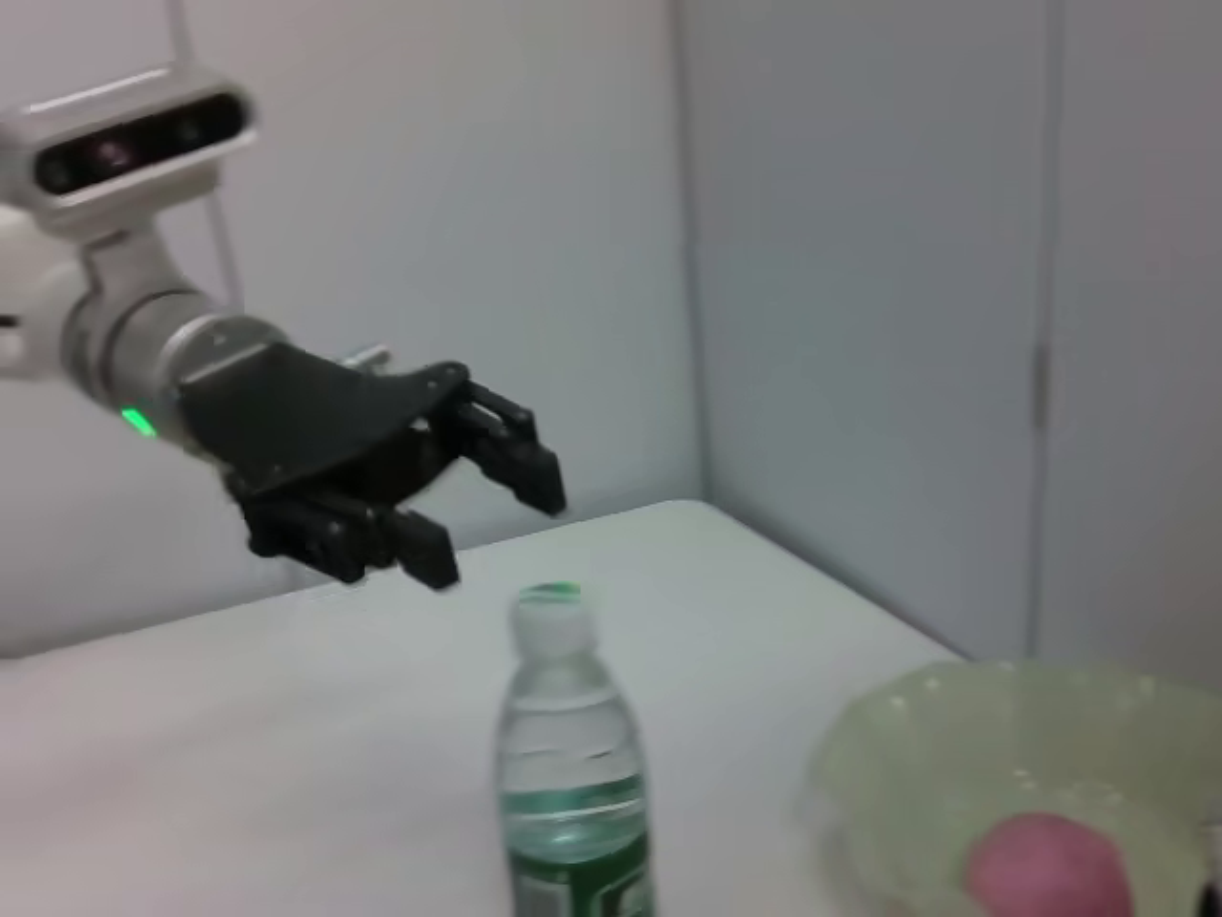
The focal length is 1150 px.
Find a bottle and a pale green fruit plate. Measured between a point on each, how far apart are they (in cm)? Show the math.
Bottle: at (569, 763), depth ≈ 42.9 cm
Pale green fruit plate: at (961, 746), depth ≈ 59.3 cm
Gap in the image plane ≈ 19.5 cm
Depth gap = 59.3 - 42.9 = 16.4 cm
Total distance = √(gap in the image plane² + depth gap²) = √(19.5² + 16.4²) = 25.5 cm
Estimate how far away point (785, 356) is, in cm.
83.3
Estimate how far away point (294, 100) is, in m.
0.782
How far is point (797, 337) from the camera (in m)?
0.813
